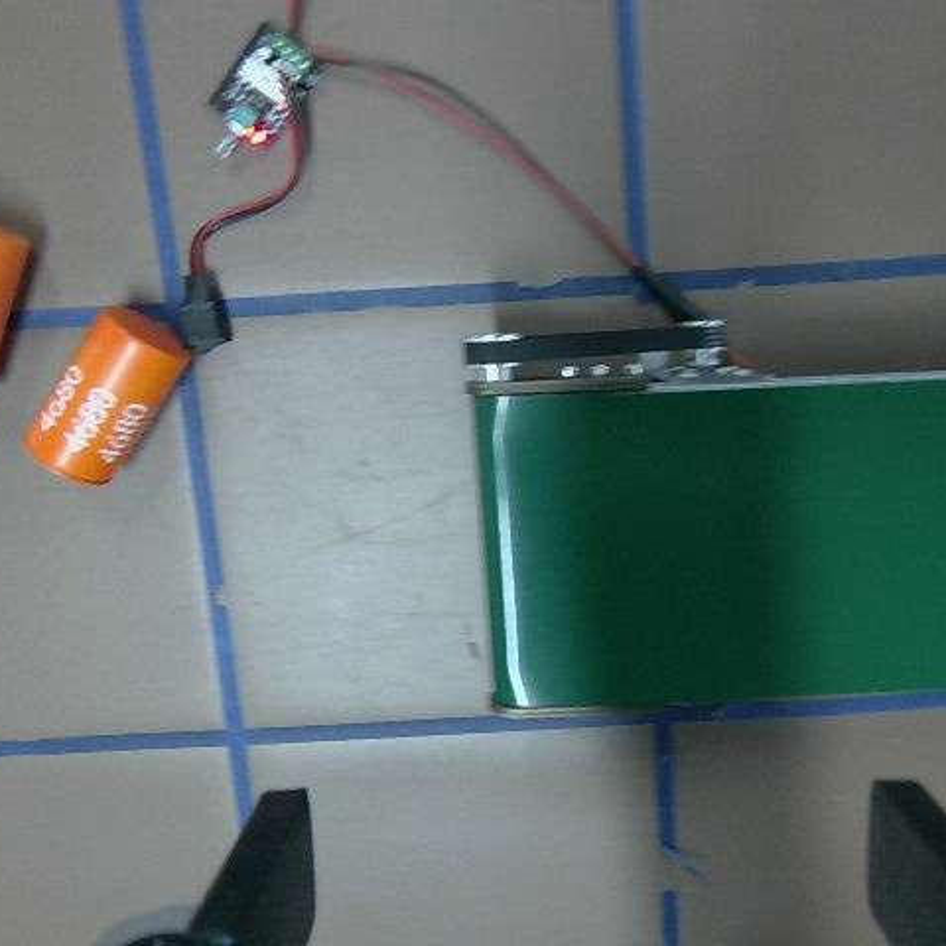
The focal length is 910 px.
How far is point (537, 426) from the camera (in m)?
0.397
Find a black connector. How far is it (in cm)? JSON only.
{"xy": [202, 314], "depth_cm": 44.7}
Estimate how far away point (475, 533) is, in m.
0.482
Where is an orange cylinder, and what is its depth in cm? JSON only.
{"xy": [119, 379], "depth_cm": 42.4}
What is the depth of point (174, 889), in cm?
52.5
